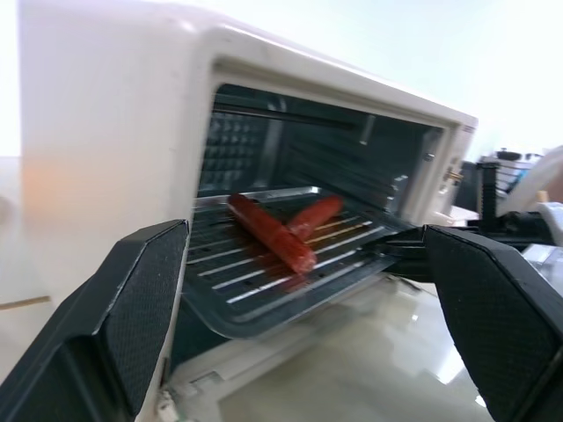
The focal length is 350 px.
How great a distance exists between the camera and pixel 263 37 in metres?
0.133

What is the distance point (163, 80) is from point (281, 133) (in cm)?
35.0

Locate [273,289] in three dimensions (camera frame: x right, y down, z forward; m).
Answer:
(-0.005, 0.050, 0.222)

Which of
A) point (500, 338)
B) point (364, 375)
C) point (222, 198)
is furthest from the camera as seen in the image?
point (222, 198)

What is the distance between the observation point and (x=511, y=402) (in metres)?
0.065

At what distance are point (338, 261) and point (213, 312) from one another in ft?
0.410

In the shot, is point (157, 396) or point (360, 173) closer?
point (157, 396)

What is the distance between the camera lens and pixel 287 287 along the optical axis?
0.748 feet

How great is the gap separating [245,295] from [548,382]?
0.541 feet

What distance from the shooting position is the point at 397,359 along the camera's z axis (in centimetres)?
30.4

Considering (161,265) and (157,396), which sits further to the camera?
(157,396)

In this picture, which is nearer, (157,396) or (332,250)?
(157,396)

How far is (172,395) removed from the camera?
0.649ft

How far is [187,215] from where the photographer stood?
137 millimetres

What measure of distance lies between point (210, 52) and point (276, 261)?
0.562 feet

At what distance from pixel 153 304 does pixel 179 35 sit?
9.2cm

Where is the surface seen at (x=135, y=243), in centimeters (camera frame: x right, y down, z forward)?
(-3.2, 0.7, 7.7)

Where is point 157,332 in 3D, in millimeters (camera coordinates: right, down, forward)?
(-28, 27, 78)

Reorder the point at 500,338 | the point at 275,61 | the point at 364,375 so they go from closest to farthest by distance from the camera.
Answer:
the point at 500,338 → the point at 275,61 → the point at 364,375

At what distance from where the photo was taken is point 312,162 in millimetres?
455

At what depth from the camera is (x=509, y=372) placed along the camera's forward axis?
6.5 cm

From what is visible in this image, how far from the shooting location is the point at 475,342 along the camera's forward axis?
2.94 inches

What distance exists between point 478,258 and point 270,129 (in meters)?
0.402
